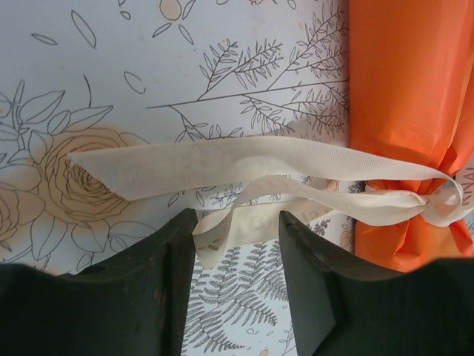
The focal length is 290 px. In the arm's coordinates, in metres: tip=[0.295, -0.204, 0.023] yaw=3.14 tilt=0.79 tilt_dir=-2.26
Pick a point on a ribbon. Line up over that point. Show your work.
Ribbon: at (223, 159)
Going straight down, the gripper lands at: (222, 206)
Offset right in the picture ≈ 0.001 m
Offset up in the picture ≈ 0.027 m
Picture right, in the arm's axes = (cos(yaw), sin(yaw)) = (cos(3.14), sin(3.14)) = (-1.000, 0.002)
Picture up, in the arm's axes = (-sin(yaw), cos(yaw)) = (-0.002, -1.000)
Move = offset right × picture right + offset up × picture up = 0.001 × (-1.000, 0.002) + 0.027 × (-0.002, -1.000) = (-0.001, -0.027) m
Goal = tip + move = (0.295, -0.204) + (-0.001, -0.027) = (0.294, -0.231) m
Length of the move = √((-0.001)² + (-0.027)²) = 0.027 m
Lined up already (within 0.02 m)? 0.027 ≥ 0.02, so no
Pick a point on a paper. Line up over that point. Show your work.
Paper: at (407, 74)
Going straight down, the gripper lands at: (222, 206)
Offset right in the picture ≈ 0.081 m
Offset up in the picture ≈ 0.068 m
Picture right, in the arm's axes = (cos(yaw), sin(yaw)) = (cos(3.14), sin(3.14)) = (-1.000, 0.002)
Picture up, in the arm's axes = (-sin(yaw), cos(yaw)) = (-0.002, -1.000)
Move = offset right × picture right + offset up × picture up = 0.081 × (-1.000, 0.002) + 0.068 × (-0.002, -1.000) = (-0.081, -0.068) m
Goal = tip + move = (0.295, -0.204) + (-0.081, -0.068) = (0.214, -0.272) m
Length of the move = √((-0.081)² + (-0.068)²) = 0.106 m
Lined up already (within 0.02 m)? 0.106 ≥ 0.02, so no
